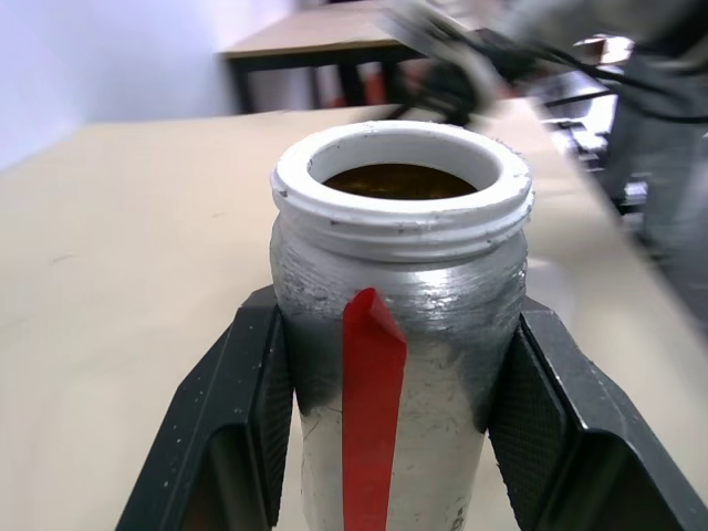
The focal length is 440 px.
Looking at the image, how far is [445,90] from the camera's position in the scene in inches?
11.75

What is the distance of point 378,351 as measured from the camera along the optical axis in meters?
0.062

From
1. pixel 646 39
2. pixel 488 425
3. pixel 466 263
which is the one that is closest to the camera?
pixel 466 263

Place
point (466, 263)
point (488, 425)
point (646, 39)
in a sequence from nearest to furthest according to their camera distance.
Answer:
1. point (466, 263)
2. point (488, 425)
3. point (646, 39)

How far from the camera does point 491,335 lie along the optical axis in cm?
6.6

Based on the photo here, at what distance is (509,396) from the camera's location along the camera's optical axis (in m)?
0.075

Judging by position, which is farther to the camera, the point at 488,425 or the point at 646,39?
the point at 646,39

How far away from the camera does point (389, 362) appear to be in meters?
0.063

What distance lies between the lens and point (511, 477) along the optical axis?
2.95 inches

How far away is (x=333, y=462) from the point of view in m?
0.082

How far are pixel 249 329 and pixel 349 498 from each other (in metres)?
0.038

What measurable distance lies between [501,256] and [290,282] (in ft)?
0.105

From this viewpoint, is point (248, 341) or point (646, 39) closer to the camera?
point (248, 341)

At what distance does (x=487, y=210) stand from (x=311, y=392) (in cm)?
4.3

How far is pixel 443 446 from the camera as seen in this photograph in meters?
0.075

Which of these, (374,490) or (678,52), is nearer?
(374,490)

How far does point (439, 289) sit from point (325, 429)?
0.036m

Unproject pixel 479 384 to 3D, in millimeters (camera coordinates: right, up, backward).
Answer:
(20, -19, -70)

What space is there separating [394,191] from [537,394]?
0.043 m

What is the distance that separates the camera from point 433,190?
0.081m

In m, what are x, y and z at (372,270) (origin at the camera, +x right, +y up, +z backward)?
(0.003, -0.001, -0.061)

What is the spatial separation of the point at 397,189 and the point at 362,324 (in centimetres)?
3.3

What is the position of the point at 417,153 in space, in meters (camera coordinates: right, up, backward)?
(0.012, 0.021, -0.080)
